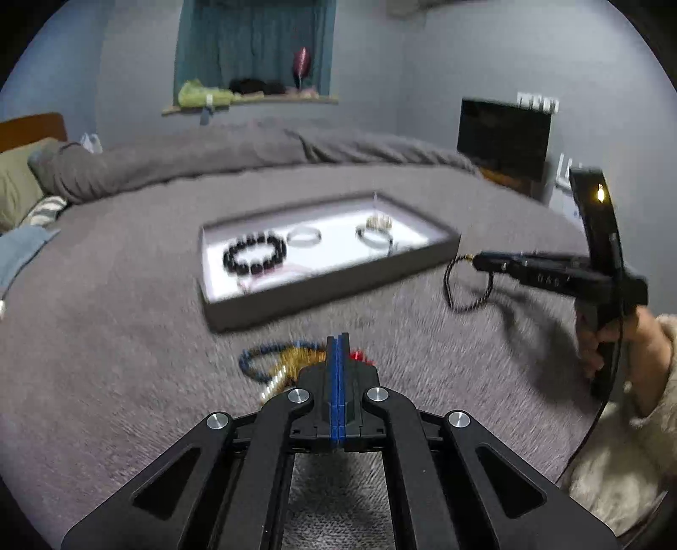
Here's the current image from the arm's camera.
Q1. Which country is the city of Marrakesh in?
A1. Marrakesh is in Morocco.

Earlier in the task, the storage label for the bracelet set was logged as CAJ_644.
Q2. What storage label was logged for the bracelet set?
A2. CAJ_644

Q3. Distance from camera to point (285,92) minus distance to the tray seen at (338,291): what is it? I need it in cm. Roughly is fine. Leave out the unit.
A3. 187

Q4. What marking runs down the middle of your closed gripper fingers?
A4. There is a blue stripe running down the middle where the fingers meet.

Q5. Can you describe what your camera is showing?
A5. A black gripper reaches over a grey-covered bed with bracelets lying on it and in a shallow box, while a hand on the right holds another black gripper with a dark beaded loop at its tip.

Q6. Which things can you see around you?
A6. I can see a bed, a shallow box, several bracelets, pillows, a dark screen, a curtained window, a hand and two black grippers.

